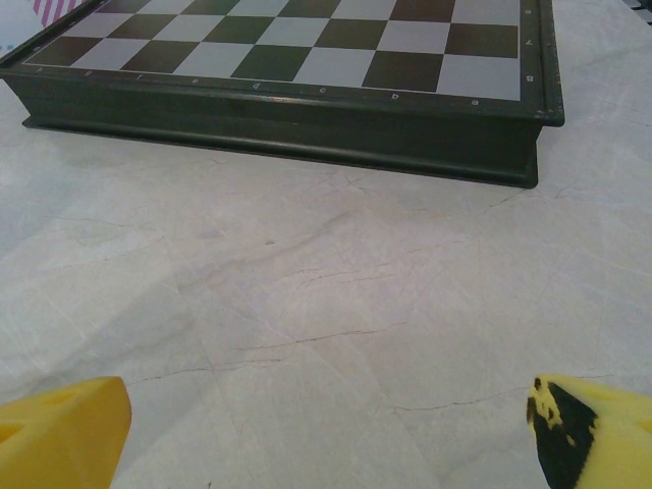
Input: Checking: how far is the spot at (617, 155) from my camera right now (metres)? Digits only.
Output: 0.225
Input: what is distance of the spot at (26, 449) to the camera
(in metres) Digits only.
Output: 0.063
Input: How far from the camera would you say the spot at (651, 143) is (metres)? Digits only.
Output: 0.229
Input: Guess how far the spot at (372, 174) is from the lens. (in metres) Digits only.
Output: 0.233
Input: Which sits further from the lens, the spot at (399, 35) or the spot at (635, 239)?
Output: spot at (399, 35)
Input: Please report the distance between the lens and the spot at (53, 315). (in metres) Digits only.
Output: 0.193
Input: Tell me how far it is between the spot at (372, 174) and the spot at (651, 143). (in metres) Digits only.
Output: 0.162
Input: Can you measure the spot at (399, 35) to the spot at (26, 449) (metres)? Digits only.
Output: 0.265
